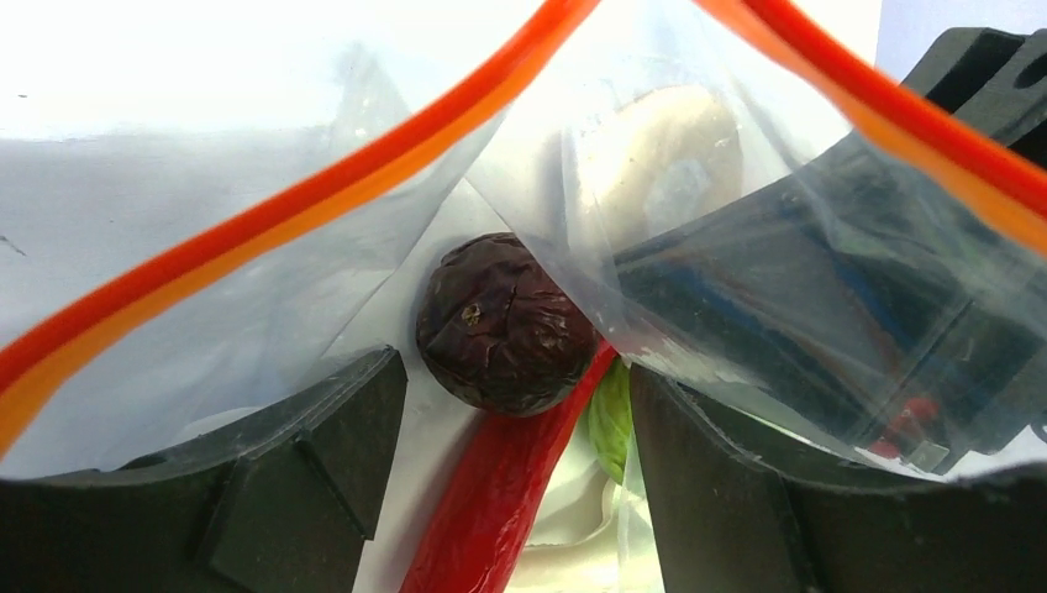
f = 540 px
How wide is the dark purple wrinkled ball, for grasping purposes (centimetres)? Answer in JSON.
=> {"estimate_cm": 5.1}
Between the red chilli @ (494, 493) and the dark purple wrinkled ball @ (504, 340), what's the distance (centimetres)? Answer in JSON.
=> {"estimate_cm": 5.7}
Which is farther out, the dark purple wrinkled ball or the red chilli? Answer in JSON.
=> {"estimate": "red chilli"}
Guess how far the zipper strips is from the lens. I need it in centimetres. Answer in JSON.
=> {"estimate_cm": 13.2}
